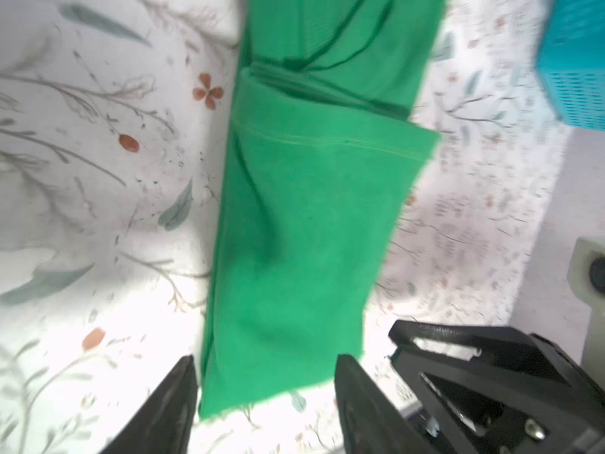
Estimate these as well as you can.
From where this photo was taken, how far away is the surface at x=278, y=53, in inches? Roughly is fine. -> 5 in, roughly.
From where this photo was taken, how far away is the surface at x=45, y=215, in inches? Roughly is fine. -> 3 in, roughly.
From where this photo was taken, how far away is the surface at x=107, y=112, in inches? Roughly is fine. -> 4 in, roughly.
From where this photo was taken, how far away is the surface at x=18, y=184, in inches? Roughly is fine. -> 3 in, roughly.
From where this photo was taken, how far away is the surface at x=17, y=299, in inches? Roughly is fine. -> 3 in, roughly.
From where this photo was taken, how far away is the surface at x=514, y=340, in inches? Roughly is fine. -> 8 in, roughly.
